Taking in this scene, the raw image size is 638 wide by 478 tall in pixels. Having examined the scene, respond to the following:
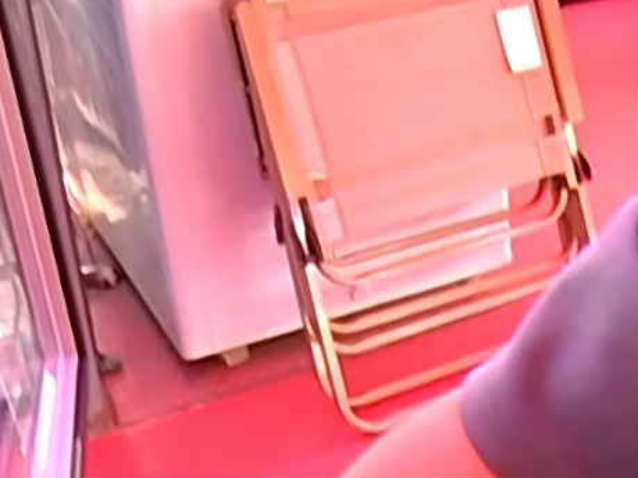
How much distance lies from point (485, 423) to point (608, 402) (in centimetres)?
4.9

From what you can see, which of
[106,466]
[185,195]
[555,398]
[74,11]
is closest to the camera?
[555,398]

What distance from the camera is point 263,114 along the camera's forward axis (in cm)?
144.1

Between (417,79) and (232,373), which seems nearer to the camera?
(417,79)

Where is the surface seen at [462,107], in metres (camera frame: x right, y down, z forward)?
(0.238, -0.218, 1.558)

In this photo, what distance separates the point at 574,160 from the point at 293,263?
548mm

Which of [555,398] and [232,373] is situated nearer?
[555,398]

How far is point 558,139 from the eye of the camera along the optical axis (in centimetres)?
162.2

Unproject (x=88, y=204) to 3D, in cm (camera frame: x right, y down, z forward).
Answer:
(-63.3, -9.5, 264.7)

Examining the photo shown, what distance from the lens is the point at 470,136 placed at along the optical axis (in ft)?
5.142

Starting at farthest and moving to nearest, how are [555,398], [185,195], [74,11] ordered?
[74,11], [185,195], [555,398]

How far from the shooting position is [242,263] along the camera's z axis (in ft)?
5.406

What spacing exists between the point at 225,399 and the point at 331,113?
20.74 inches

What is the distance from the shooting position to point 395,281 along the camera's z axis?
1650mm

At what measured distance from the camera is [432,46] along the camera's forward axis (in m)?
1.544

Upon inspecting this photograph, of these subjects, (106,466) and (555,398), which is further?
(106,466)

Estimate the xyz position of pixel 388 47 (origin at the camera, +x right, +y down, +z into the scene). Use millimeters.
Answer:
(112, -308, 1514)

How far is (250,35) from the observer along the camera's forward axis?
54.33 inches

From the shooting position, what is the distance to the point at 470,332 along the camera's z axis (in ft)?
5.409

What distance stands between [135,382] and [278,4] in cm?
74.2

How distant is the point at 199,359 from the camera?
1.711 metres

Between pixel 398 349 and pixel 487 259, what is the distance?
335 millimetres

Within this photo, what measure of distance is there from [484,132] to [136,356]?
777 mm
